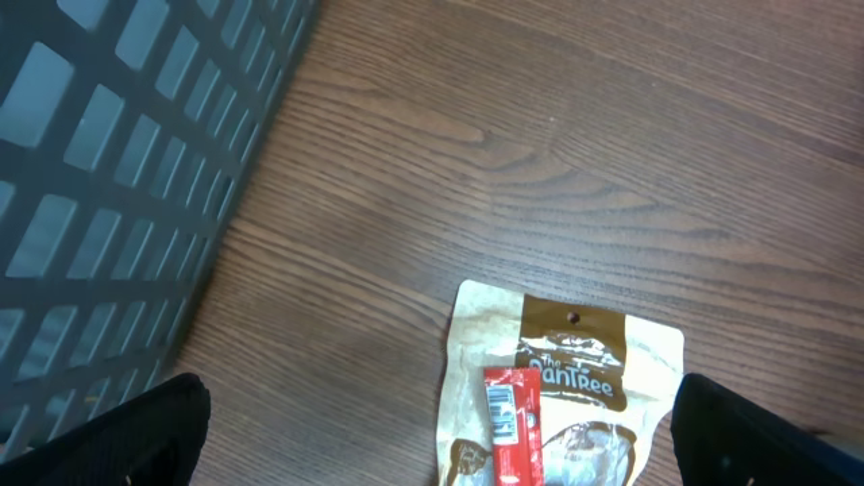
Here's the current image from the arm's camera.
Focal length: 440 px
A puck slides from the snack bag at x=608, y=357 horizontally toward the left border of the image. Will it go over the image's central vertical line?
yes
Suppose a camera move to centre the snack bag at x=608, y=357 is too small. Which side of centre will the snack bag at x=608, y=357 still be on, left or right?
right
